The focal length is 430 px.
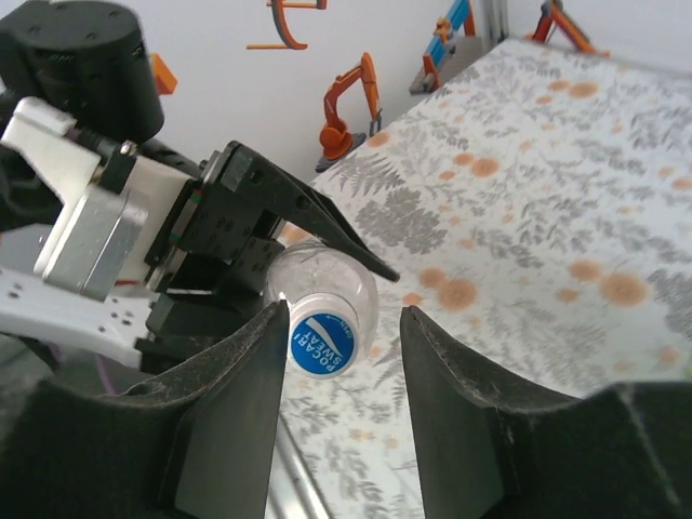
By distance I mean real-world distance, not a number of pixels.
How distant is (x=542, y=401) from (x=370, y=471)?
0.41 m

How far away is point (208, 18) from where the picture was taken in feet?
1.98

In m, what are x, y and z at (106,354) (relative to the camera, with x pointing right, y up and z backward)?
(-0.249, -0.099, -0.435)

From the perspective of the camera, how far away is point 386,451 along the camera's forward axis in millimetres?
436

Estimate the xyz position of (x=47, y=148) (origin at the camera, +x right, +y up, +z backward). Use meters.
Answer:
(-0.108, 0.039, -0.151)

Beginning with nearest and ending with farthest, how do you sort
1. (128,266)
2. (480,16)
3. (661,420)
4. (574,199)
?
(661,420)
(128,266)
(574,199)
(480,16)

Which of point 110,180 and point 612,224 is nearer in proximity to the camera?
point 110,180

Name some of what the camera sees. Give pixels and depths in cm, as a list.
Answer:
- blue cap (321, 336): 16.1 cm

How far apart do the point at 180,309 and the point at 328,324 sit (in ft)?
0.30

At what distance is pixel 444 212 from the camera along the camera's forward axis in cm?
60.4

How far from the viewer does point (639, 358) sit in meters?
0.40

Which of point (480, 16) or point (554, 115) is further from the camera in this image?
point (480, 16)

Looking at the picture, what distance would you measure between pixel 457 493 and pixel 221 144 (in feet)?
2.37

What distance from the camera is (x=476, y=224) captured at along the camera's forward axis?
1.869 ft

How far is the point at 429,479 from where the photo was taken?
9.8 centimetres

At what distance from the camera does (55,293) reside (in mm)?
424

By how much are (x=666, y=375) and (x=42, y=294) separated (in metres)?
0.60

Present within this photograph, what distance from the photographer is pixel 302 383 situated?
521mm
